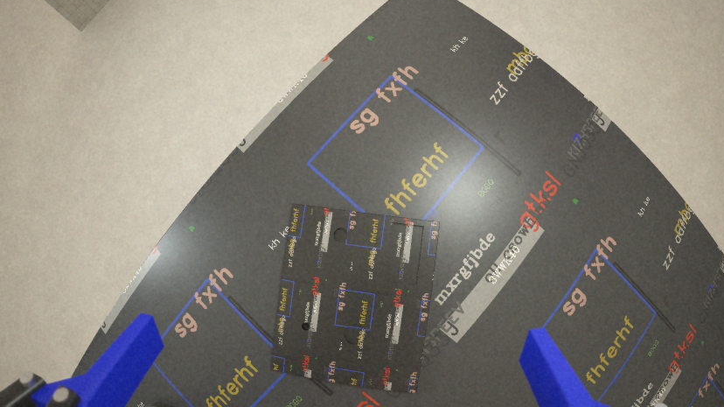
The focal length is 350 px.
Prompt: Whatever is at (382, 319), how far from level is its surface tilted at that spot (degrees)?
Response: 0

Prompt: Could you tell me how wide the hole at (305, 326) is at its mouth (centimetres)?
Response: 1

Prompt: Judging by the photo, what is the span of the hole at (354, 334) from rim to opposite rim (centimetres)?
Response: 2

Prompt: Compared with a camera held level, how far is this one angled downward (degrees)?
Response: 80

